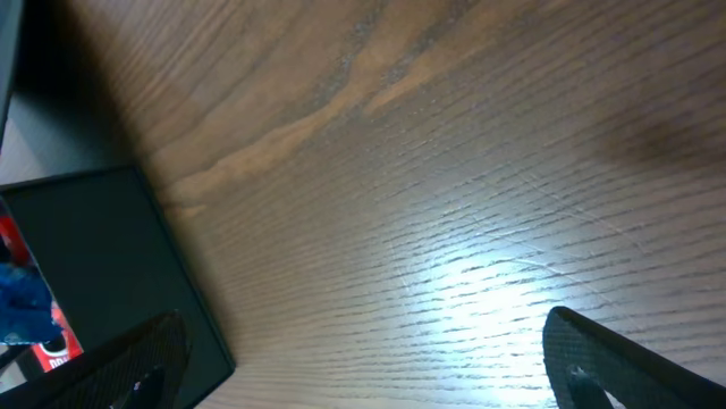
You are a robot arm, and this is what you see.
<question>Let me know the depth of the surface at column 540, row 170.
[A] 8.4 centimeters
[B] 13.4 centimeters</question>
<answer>[B] 13.4 centimeters</answer>
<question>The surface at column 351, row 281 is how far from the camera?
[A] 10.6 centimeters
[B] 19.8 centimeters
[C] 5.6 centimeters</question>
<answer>[B] 19.8 centimeters</answer>
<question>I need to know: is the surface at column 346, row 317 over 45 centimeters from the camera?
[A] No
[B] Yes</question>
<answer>[A] No</answer>
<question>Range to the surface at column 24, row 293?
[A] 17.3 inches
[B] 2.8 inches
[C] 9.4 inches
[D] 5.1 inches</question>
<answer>[C] 9.4 inches</answer>
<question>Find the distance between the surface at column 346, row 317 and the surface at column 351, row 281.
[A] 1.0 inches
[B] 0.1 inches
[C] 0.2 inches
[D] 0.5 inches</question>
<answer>[A] 1.0 inches</answer>
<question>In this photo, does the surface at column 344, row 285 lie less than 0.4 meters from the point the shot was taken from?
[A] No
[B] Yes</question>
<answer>[B] Yes</answer>
